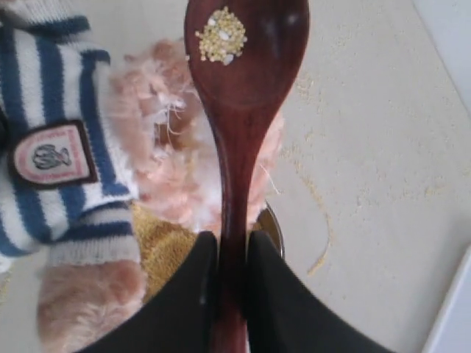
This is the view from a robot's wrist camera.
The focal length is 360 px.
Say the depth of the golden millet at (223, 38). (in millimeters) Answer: 104 millimeters
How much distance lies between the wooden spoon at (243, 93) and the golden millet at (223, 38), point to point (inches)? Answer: 0.7 inches
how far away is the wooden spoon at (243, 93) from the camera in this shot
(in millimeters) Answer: 105 millimeters
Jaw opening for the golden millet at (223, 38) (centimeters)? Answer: 1.5 centimeters
